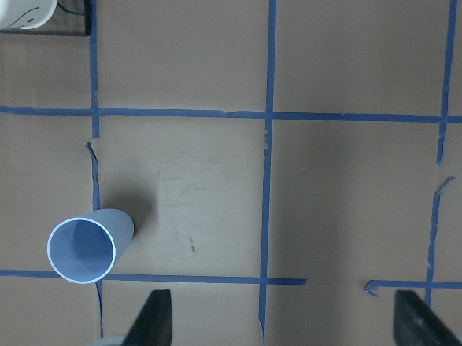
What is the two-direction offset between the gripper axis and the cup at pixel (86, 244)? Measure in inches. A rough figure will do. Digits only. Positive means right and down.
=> (-9, 3)
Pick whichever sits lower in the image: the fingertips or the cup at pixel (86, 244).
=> the fingertips
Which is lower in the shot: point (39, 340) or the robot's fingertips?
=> point (39, 340)
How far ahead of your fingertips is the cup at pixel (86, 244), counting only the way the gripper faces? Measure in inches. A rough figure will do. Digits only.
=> 13
